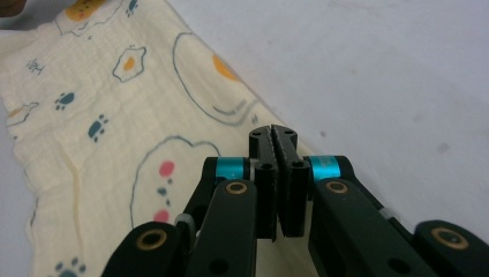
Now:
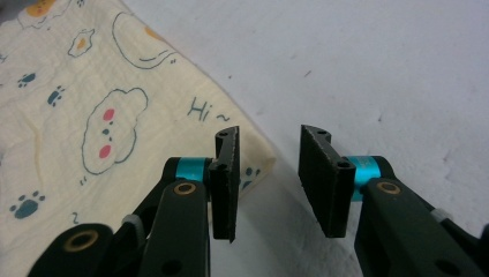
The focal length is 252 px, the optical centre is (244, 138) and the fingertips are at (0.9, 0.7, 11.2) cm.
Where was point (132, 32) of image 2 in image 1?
[199, 68]
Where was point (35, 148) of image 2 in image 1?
[74, 195]
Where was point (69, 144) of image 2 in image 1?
[115, 199]
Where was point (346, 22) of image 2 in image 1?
out of view
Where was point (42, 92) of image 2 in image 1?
[82, 121]
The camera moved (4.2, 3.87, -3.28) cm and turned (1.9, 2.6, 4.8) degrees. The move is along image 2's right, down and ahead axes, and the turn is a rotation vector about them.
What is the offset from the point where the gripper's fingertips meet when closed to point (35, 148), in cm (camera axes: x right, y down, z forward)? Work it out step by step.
Same point in image 1: (74, 195)
Lens distortion: small
With the camera's turn undone = (74, 195) rotated by (-1.9, -2.6, -4.8) degrees = (61, 221)
Shift in y = 221 - 148 = 73 px
Pixels from centre = 221 - 138 = 83 px
Depth = (focal length · move down - pixels from centre · move ahead) / shift = (252 · 3.87 - 83 · (-3.28)) / 73 = (975.24 - (-272.24)) / 73 = 1247.48 / 73 = 17.1 cm
Right of the camera ≈ -14.4 cm
Down from the camera ≈ 0.7 cm
From the fingertips = (right, down, depth) - fingertips = (-14.4, 0.7, 17.1) - (0.9, 0.7, 11.2) = (-15.3, 0.0, 5.9) cm
Would closing now pinch that exact spot? no
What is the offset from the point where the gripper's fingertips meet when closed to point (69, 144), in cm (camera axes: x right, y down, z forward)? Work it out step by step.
Same point in image 1: (115, 199)
Lens distortion: small
With the camera's turn undone = (115, 199) rotated by (-1.9, -2.6, -4.8) degrees = (105, 221)
Shift in y = 221 - 144 = 77 px
Pixels from centre = 221 - 138 = 83 px
Depth = (focal length · move down - pixels from centre · move ahead) / shift = (252 · 3.87 - 83 · (-3.28)) / 77 = (975.24 - (-272.24)) / 77 = 1247.48 / 77 = 16.2 cm
Right of the camera = (x - centre x) · depth / focal length = (69 - 244) · 16.2 / 252 = -11.2 cm
Down from the camera = (y - centre y) · depth / focal length = (144 - 138) · 16.2 / 252 = 0.4 cm
From the fingertips = (right, down, depth) - fingertips = (-11.2, 0.4, 16.2) - (0.9, 0.7, 11.2) = (-12.1, -0.3, 5.0) cm
Would closing now pinch that exact spot? no
